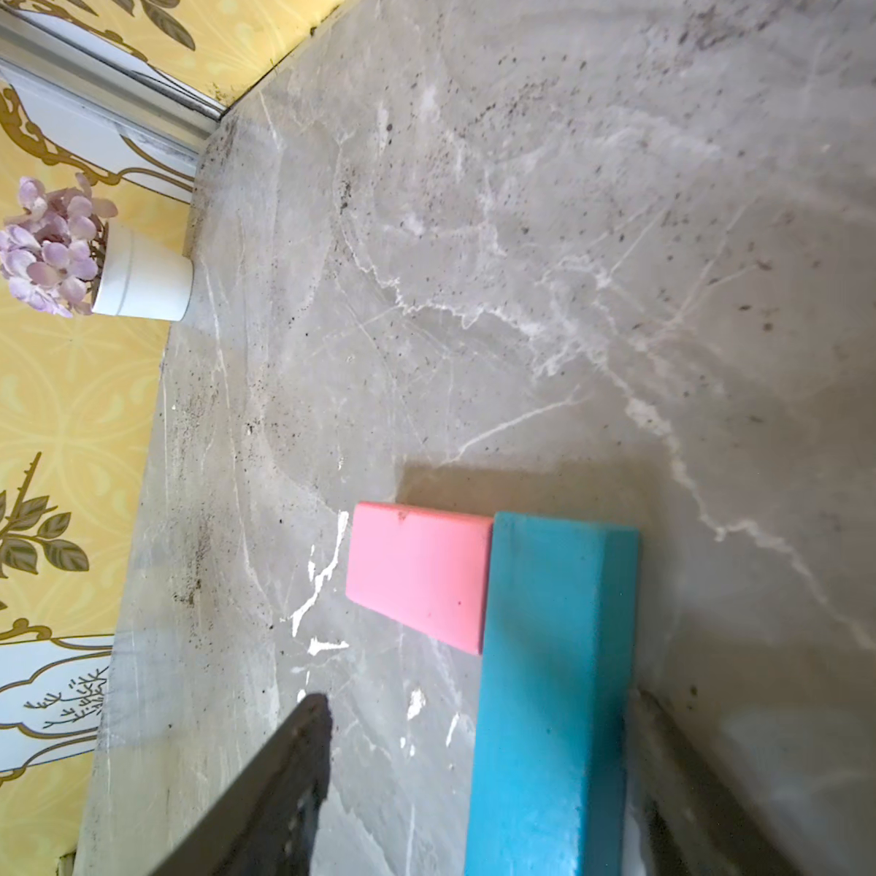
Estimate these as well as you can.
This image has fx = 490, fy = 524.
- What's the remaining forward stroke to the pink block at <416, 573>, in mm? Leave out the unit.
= 36
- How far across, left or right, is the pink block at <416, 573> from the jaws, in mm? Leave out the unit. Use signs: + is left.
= +14
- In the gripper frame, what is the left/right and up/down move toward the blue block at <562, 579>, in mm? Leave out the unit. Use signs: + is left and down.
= (-17, -25)
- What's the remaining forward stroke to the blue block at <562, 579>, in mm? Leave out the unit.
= 10
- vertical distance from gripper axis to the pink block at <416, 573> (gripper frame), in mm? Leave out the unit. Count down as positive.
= -3
